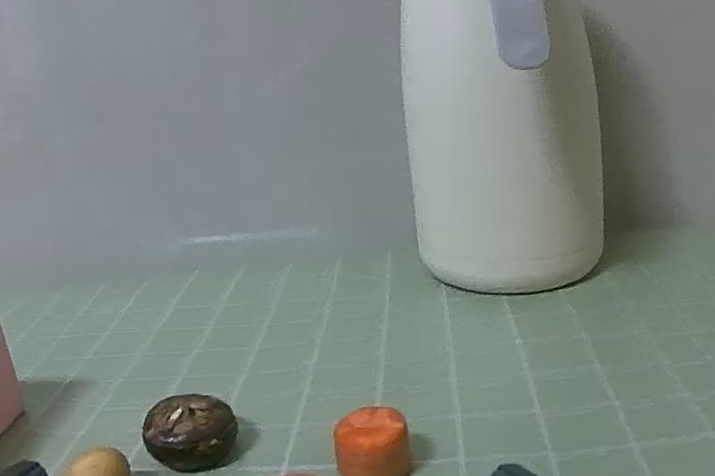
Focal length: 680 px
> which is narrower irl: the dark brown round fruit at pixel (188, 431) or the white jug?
dark brown round fruit
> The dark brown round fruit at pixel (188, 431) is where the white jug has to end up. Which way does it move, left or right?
left
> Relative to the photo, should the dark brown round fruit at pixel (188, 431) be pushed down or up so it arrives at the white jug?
up
